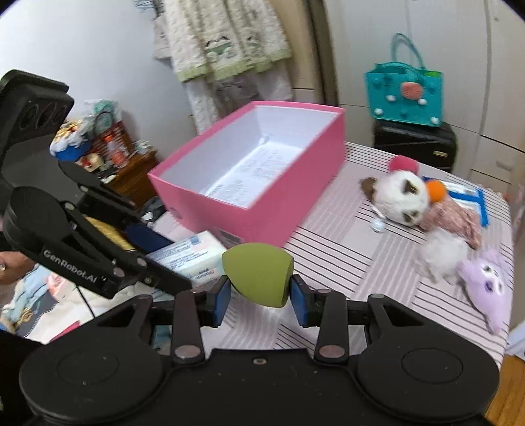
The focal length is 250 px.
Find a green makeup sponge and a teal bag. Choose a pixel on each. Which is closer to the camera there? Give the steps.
Green makeup sponge: at (259, 274), depth ≈ 14.1 cm
Teal bag: at (405, 95), depth ≈ 66.0 cm
Depths: 14.1 < 66.0
Closer to the camera: green makeup sponge
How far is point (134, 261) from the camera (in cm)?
13.9
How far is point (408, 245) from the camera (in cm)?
29.8
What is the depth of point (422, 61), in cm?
64.9
